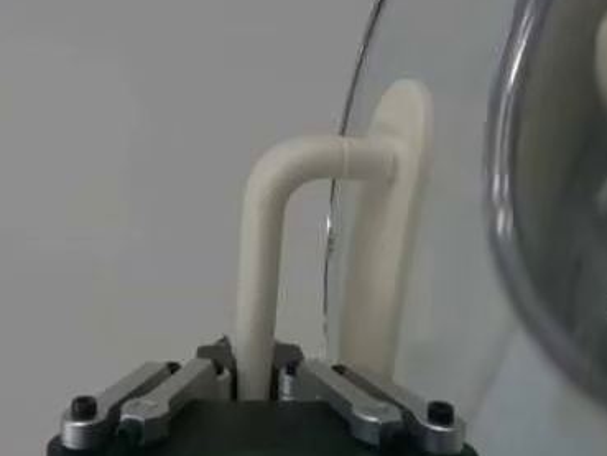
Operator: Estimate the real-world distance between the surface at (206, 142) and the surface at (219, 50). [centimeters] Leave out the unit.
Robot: 9.3
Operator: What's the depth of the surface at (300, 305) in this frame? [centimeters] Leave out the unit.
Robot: 59.0
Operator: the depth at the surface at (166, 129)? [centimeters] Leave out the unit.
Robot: 54.0
